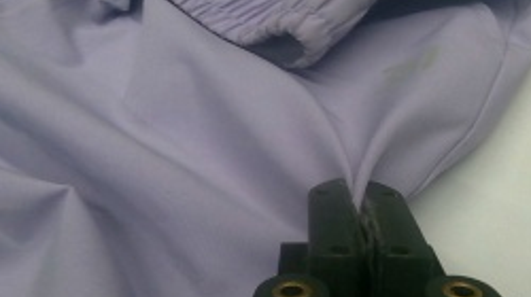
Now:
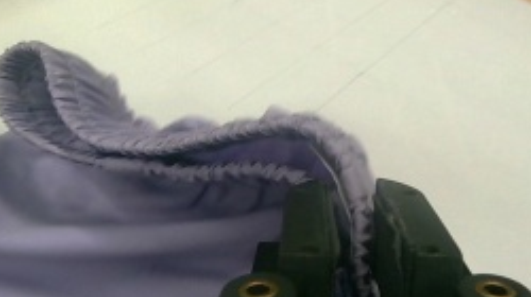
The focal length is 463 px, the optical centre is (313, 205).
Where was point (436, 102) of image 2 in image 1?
out of view
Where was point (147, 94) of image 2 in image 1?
out of view
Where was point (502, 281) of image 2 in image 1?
on the gripper
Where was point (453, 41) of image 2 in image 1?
out of view
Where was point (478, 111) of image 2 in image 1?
out of view
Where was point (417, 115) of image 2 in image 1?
out of view
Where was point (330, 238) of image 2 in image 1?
on the gripper
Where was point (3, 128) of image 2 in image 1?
out of view
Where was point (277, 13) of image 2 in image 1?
out of view
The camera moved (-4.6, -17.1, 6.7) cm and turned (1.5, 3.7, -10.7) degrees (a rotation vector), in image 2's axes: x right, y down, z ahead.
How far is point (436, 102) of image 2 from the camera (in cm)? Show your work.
Match in image 1: out of view, so can't triangulate
Depth ≈ 23.7 cm
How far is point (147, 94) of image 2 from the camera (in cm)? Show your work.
Match in image 1: out of view, so can't triangulate
Depth ≈ 21.3 cm
